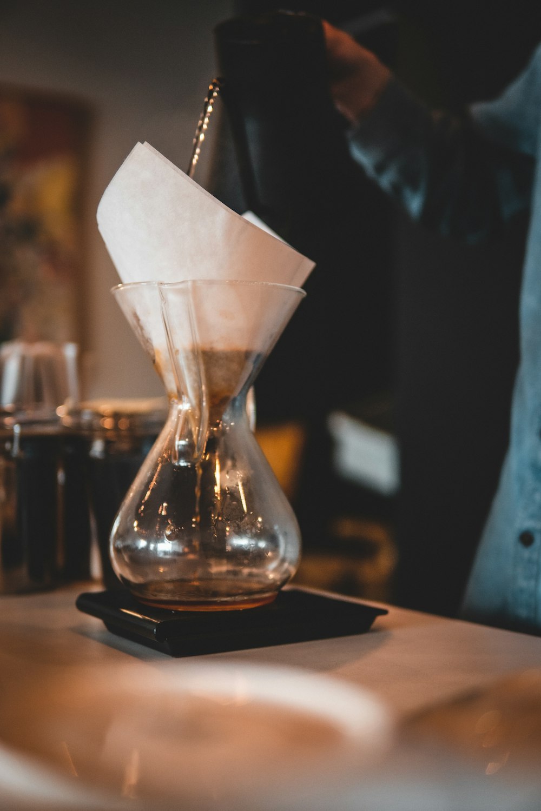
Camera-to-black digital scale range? 83.1cm
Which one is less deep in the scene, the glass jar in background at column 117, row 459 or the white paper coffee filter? the white paper coffee filter
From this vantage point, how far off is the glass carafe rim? 82.4cm
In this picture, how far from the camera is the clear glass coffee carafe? 85.5cm
